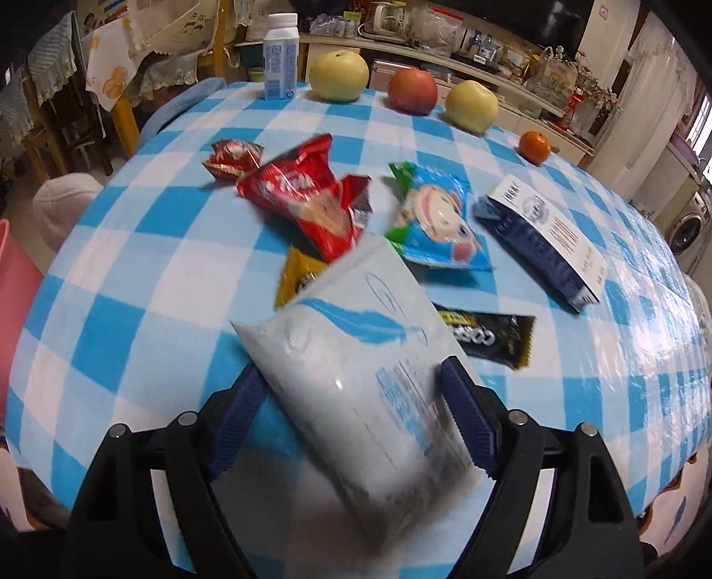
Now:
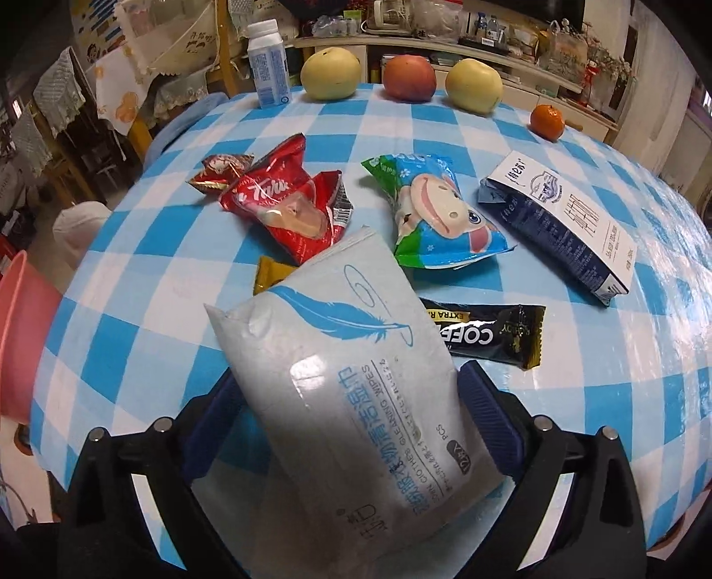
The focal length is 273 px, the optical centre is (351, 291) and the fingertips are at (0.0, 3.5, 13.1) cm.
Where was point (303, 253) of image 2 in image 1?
[329, 250]
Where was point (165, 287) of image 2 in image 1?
[175, 269]
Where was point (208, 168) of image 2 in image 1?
[226, 152]
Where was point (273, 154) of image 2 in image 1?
[300, 149]
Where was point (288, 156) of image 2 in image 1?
[315, 153]
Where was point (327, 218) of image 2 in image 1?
[349, 218]
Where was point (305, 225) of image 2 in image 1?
[331, 222]
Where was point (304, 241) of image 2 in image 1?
[330, 237]
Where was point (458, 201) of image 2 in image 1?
[454, 214]
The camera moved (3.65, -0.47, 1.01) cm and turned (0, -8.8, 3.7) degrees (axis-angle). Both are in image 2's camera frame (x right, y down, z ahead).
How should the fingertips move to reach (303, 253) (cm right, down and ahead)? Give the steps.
Same point in image 1: (329, 250)
Lens distortion: small
Corrected for the turn = (329, 250) rotated by (0, 8.8, -3.7) degrees = (368, 250)
Shift in x = 368 - 303 = 65 px
Pixels from centre = 368 - 351 = 17 px
Depth = (focal length · move right - pixels from centre · move ahead) / shift = (273 · 3.65 - 17 · 1.01) / 65 = (996.45 - 17.17) / 65 = 979.28 / 65 = 15.1 cm
Right of the camera = (x - centre x) · depth / focal length = (303 - 351) · 15.1 / 273 = -2.7 cm
Down from the camera = (y - centre y) · depth / focal length = (253 - 291) · 15.1 / 273 = -2.1 cm
Offset = (right, down, depth) - fingertips = (-2.7, -2.1, 15.1) - (0.0, 3.5, 13.1) = (-2.7, -5.6, 2.0) cm
Between the fingers? no
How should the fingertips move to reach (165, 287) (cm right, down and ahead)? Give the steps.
Same point in image 1: (175, 269)
Lens distortion: too large to triangulate
Estimated depth ≈ 15.4 cm
Right of the camera ≈ -12.7 cm
Down from the camera ≈ -0.2 cm
Offset = (right, down, depth) - fingertips = (-12.7, -0.2, 15.4) - (0.0, 3.5, 13.1) = (-12.7, -3.7, 2.3) cm
Between the fingers? no
